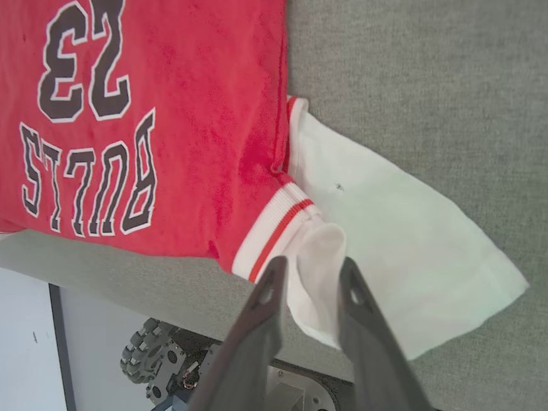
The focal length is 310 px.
Prompt: From this vantage point, how far off is point <501, 113>? Use cm. Return JSON.
Response: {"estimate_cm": 11.5}

Prompt: Depth of point <232, 61> minus depth of point <425, 144>? Use cm. Return JSON.
Response: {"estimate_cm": 2.7}

Prompt: Camera distance of point <459, 105>? Use cm. Return JSON.
Response: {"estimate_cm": 12.2}

Prompt: Quick one: depth of point <437, 161>? Use cm. Return JSON.
Response: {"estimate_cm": 12.9}

Prompt: Straight-line distance, point <459, 105> to point <437, 161>? Use cm. Return JSON.
Response: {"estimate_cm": 2.4}

Prompt: Kindly provide the distance between point <425, 144> and point <501, 113>. Use cm. Return JSON.
Response: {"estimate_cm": 3.0}

Prompt: What is the distance between the camera and point <365, 163>? Use cm. Return JSON.
Response: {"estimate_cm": 14.3}

Prompt: At what distance from the camera does point <275, 95> appear? Use cm. Return JSON.
Response: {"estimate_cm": 14.7}

